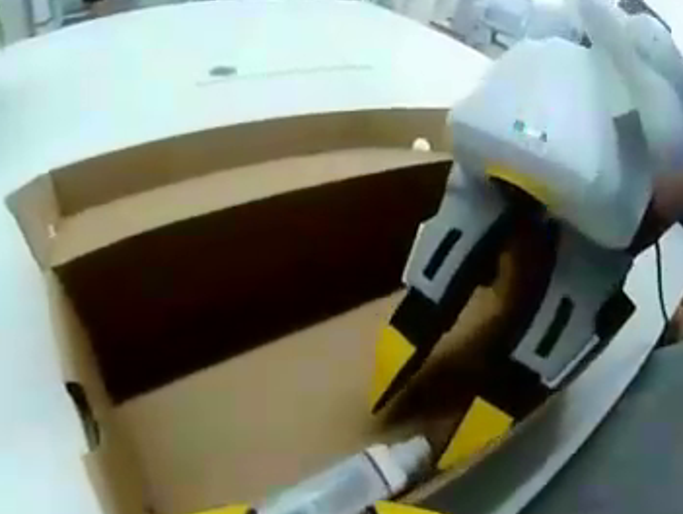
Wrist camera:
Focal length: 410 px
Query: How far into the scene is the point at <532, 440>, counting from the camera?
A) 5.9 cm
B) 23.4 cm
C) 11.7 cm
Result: B) 23.4 cm
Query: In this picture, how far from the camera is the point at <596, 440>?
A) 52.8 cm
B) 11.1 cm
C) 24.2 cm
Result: C) 24.2 cm
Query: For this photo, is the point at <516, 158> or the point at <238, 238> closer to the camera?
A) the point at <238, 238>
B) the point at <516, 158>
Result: B) the point at <516, 158>
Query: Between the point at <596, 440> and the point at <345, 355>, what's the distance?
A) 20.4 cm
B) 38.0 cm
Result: A) 20.4 cm
